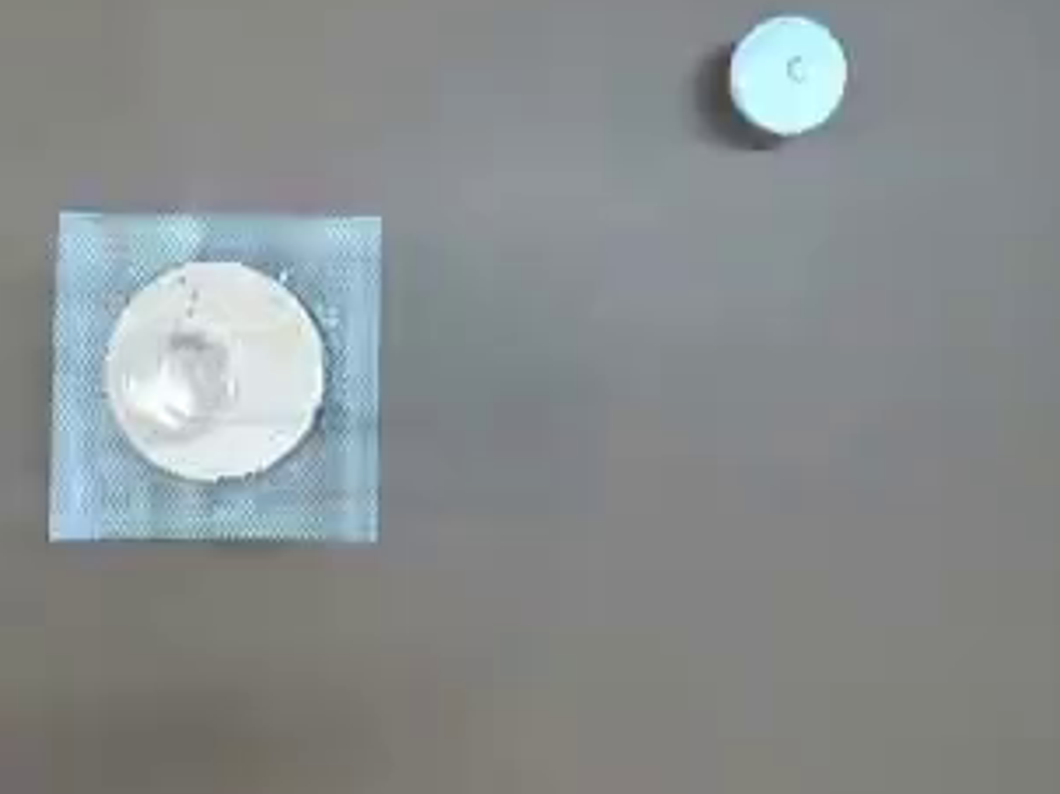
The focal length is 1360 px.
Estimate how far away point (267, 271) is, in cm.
51.9
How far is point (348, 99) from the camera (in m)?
0.64
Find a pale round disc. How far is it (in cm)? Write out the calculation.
Position in the image: (211, 376)
Opposite edges: (106, 372), (323, 372)
Size in the image = 323 - 106 = 217 px
True size ~ 8.2 cm
Distance from the camera = focal length * true size / size in the image = 1360 * 8.2 / 217 = 51.4 cm
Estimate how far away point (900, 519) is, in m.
0.63
